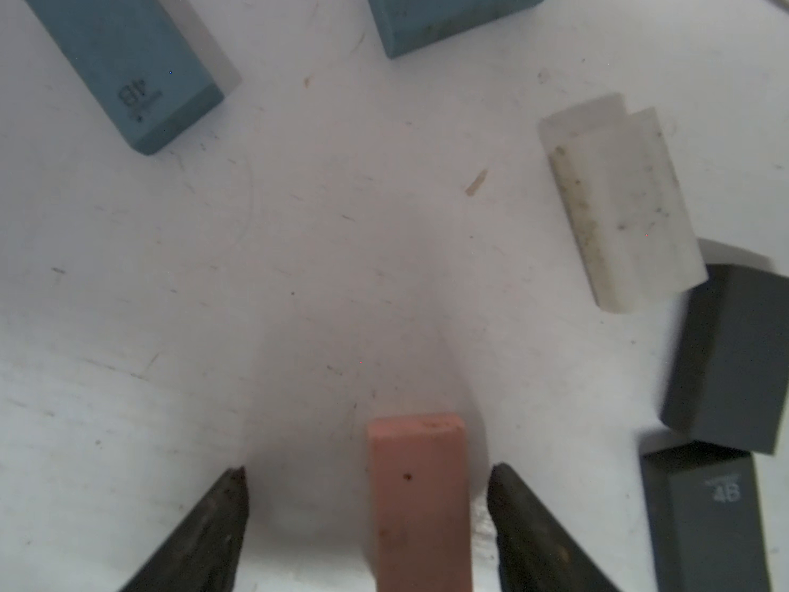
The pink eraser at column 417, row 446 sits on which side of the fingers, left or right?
To reach the pink eraser at column 417, row 446, the hand has to go right.

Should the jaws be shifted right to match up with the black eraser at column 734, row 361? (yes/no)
Yes

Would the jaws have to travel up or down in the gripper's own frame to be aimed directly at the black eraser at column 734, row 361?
In the tool frame, pointing straight at the black eraser at column 734, row 361 requires the gripper to move up.

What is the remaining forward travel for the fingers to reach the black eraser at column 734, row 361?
To be level with the black eraser at column 734, row 361, the gripper must still advance 0.011 m.

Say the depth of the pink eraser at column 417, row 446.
The distance from the camera to the pink eraser at column 417, row 446 is 0.090 m.

